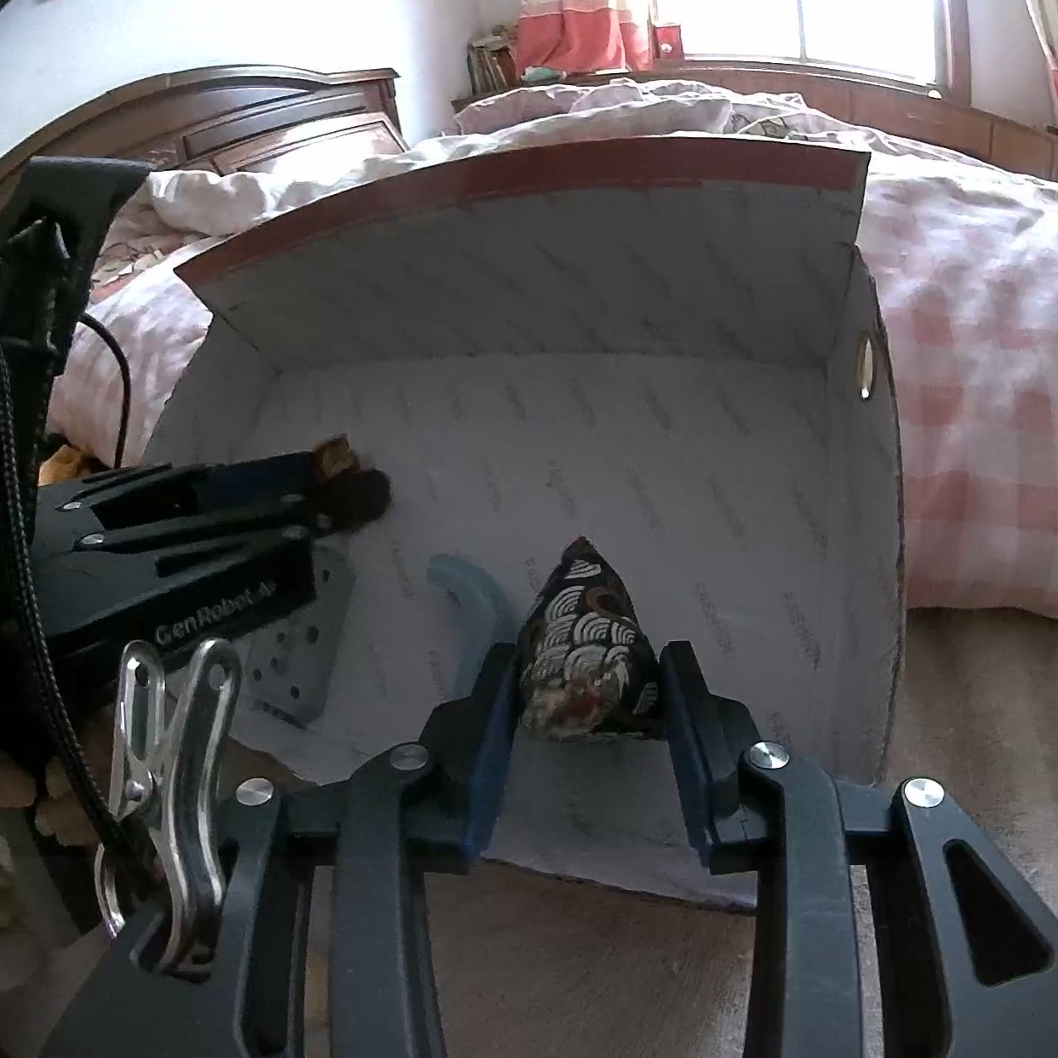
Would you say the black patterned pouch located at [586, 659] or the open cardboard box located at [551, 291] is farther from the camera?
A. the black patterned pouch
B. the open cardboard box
B. the open cardboard box
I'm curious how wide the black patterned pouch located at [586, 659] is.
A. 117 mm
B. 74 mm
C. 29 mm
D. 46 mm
C. 29 mm
